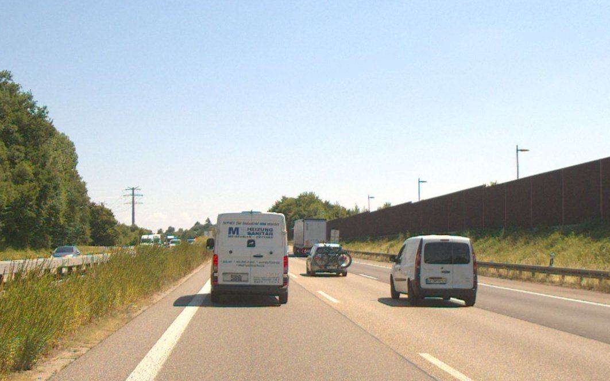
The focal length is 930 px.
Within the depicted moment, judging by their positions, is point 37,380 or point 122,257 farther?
point 122,257

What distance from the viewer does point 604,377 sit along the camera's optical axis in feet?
36.3

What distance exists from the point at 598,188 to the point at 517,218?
1484cm

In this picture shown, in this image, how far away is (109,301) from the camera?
19121 millimetres

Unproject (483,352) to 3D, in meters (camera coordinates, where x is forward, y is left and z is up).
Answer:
(13.66, -2.63, -2.27)

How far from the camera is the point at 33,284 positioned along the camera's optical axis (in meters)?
12.6

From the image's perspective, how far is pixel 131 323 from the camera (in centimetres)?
1707

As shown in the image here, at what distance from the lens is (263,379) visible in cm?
1055

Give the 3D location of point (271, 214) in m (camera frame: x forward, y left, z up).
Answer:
(22.30, 0.80, -0.55)

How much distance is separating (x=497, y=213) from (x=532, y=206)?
821cm

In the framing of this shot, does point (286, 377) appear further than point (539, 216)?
No

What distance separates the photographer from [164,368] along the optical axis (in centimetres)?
1123

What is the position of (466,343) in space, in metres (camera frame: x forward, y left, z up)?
(14.71, -2.56, -2.32)

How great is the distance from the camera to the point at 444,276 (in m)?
23.5

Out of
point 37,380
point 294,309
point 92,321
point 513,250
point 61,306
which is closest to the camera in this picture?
point 37,380

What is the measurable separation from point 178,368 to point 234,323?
21.1ft

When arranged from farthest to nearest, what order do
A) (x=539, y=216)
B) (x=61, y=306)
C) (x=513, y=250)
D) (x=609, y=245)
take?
1. (x=539, y=216)
2. (x=513, y=250)
3. (x=609, y=245)
4. (x=61, y=306)

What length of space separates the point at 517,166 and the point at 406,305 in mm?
49302

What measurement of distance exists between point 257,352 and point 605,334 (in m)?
7.15

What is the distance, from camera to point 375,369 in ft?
37.3

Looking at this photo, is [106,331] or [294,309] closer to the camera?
[106,331]

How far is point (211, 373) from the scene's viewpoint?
10.7 meters

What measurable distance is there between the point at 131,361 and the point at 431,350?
4552 millimetres
